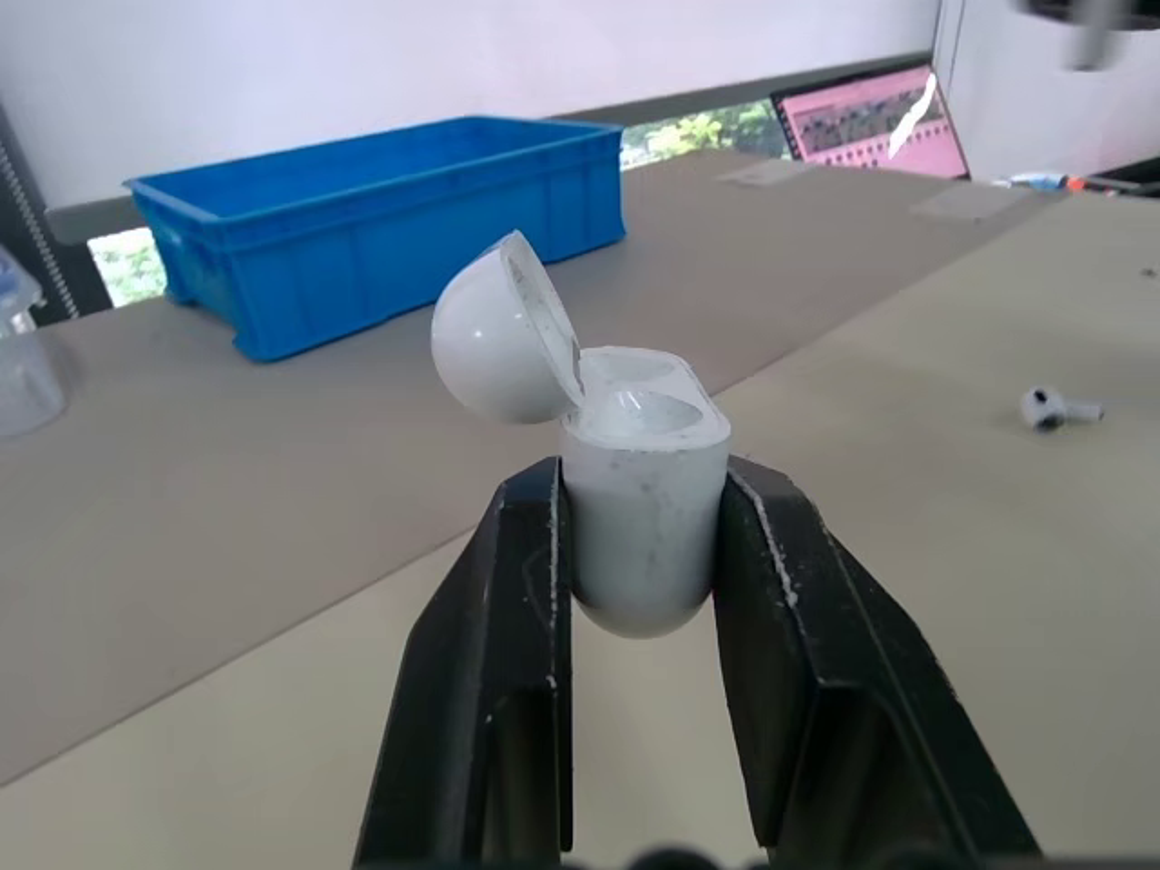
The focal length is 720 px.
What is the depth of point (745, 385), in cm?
33.5
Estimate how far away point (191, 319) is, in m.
0.500
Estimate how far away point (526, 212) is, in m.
0.497
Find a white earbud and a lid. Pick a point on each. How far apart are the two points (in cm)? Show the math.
White earbud: pixel (1044, 408), depth: about 27.4 cm
Lid: pixel (504, 348), depth: about 7.8 cm
Gap across the image: about 18.7 cm
Depth gap = 27.4 - 7.8 = 19.6 cm
Straight-line distance = sqrt(gap across the image^2 + depth gap^2) = sqrt(18.7^2 + 19.6^2) = 27.1 cm
